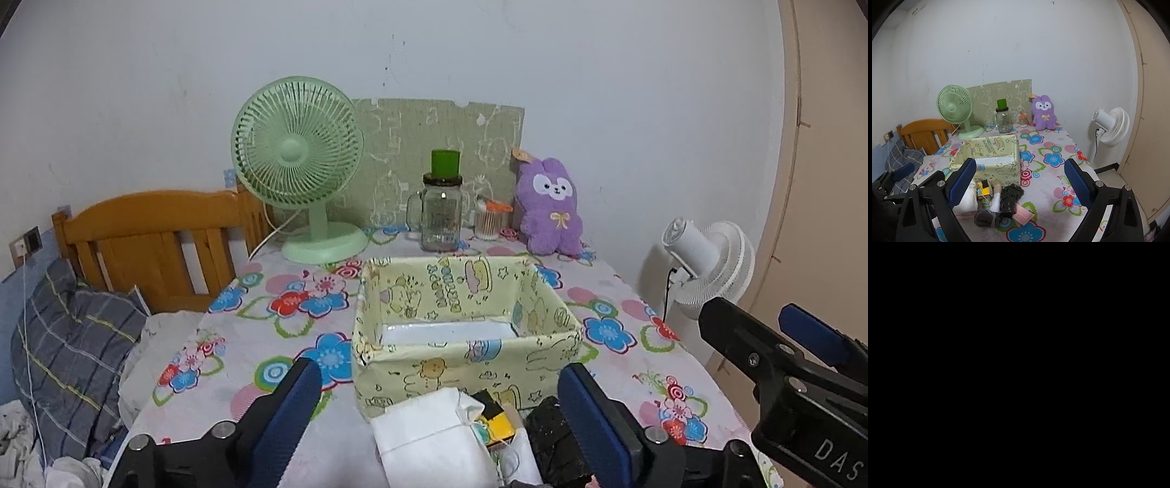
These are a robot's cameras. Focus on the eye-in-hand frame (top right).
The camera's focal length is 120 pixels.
spatial distance the folded white cloth @ (966, 201) to the purple plush bunny @ (1044, 112): 558 millimeters.
3D dist the white fan @ (1108, 126) to the yellow-green fabric basket @ (991, 165): 732 millimeters.
the purple plush bunny @ (1044, 112) width: 130 millimeters.
the yellow-green fabric basket @ (991, 165) camera depth: 266 millimeters.
